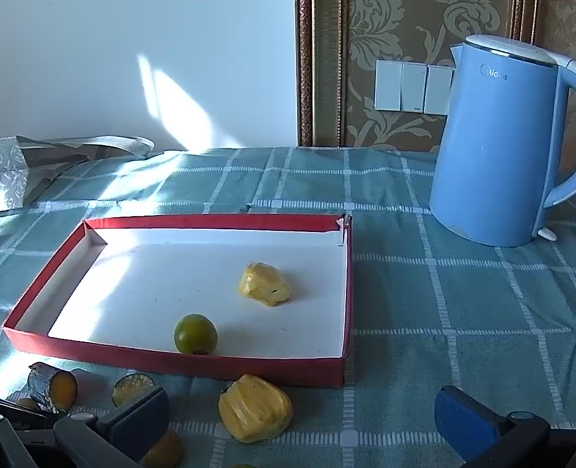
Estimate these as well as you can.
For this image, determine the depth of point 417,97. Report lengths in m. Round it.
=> 0.66 meters
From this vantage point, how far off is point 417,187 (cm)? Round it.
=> 55 centimeters
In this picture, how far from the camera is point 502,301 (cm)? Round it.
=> 37 centimeters
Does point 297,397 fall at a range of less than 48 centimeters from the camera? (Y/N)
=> Y
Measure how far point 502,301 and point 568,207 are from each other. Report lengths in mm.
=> 285 millimeters
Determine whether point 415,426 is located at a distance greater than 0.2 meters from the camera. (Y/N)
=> Y
